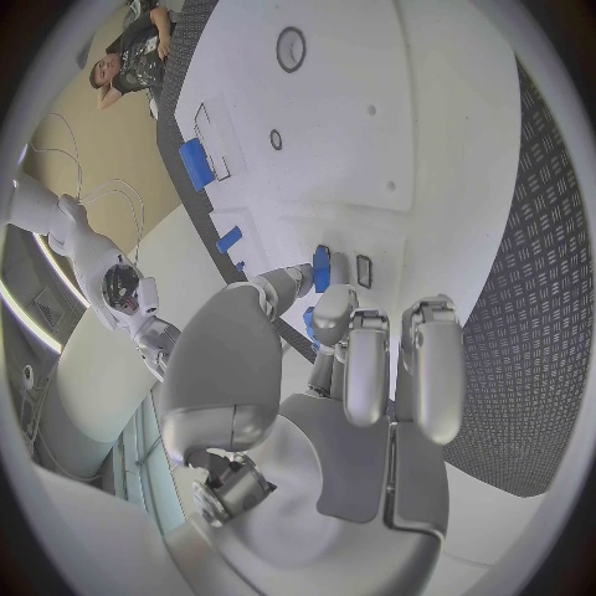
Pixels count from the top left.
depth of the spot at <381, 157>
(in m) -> 0.063
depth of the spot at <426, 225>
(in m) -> 0.070
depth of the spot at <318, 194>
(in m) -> 0.103
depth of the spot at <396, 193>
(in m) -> 0.068
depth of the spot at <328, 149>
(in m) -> 0.078
